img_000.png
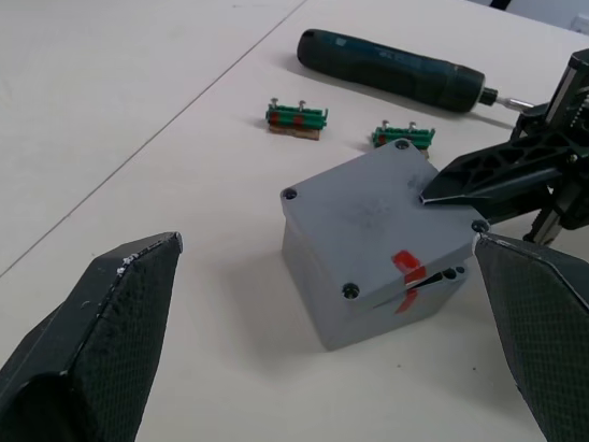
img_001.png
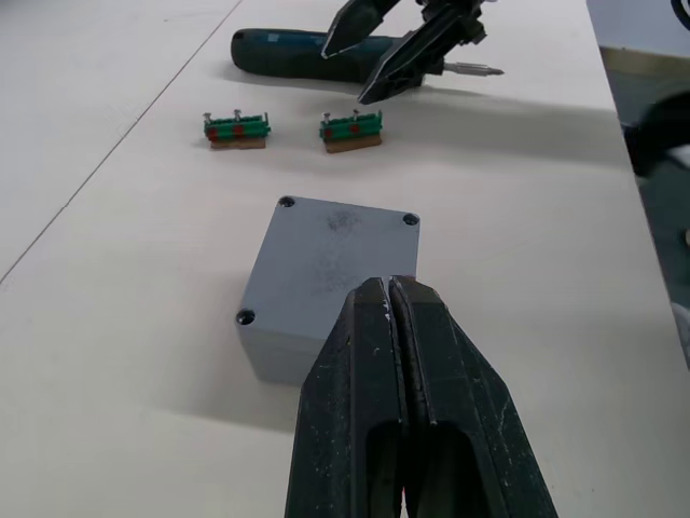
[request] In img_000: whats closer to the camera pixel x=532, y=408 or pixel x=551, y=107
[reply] The nearer to the camera, of pixel x=532, y=408 and pixel x=551, y=107, is pixel x=532, y=408.
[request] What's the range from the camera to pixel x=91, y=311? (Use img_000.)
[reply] The distance from the camera to pixel x=91, y=311 comes out to 6.3 cm.
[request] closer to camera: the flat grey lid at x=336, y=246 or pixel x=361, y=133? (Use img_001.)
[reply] Of the flat grey lid at x=336, y=246 and pixel x=361, y=133, the camera is closer to the flat grey lid at x=336, y=246.
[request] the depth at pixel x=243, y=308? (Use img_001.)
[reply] Pixel x=243, y=308 sits 17.5 cm from the camera.
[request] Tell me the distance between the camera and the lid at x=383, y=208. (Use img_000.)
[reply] Seen from the camera, the lid at x=383, y=208 lies at a depth of 20.8 cm.
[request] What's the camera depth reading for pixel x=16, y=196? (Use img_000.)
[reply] Pixel x=16, y=196 has a depth from the camera of 27.2 cm.
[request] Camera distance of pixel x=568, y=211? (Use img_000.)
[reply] The camera is separated from pixel x=568, y=211 by 21.5 cm.
